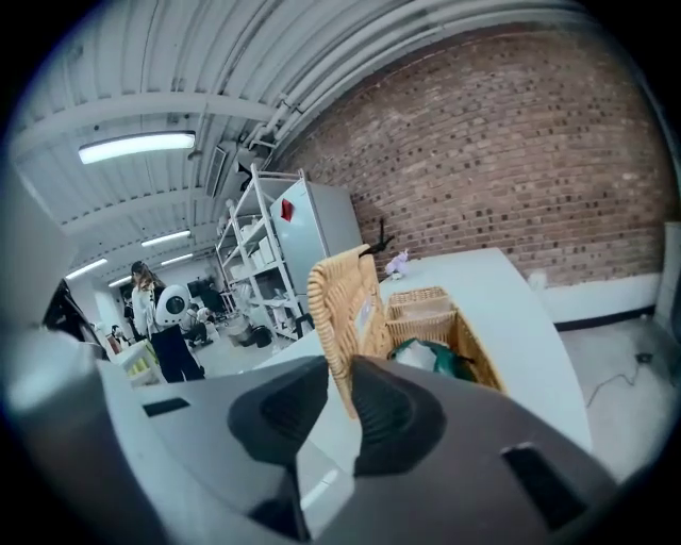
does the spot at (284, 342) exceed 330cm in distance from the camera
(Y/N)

N.

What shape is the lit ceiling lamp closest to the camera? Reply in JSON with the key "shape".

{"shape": "long rectangle"}

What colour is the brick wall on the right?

The brick wall is a reddish brown.

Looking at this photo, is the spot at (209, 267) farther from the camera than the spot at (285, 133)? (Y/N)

Y.

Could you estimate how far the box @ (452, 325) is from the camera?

23cm.

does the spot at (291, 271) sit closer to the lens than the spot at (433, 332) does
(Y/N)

N.

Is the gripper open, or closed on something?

Closed on the wicker lid

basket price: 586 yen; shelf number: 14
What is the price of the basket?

The basket costs 586 yen.

